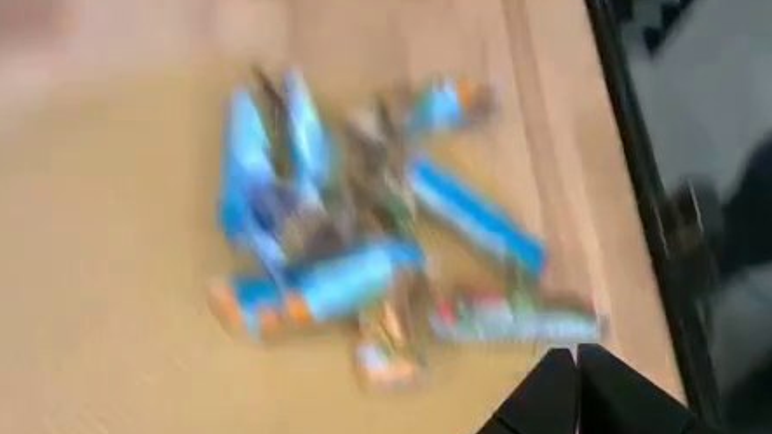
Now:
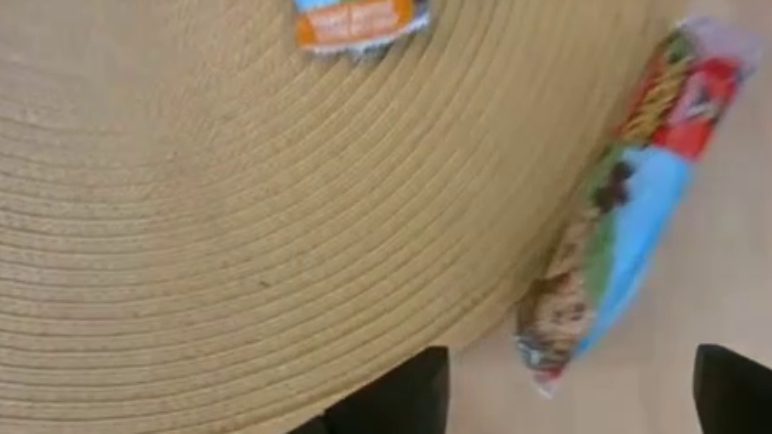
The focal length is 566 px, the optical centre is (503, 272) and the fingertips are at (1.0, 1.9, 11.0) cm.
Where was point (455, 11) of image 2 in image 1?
[440, 366]
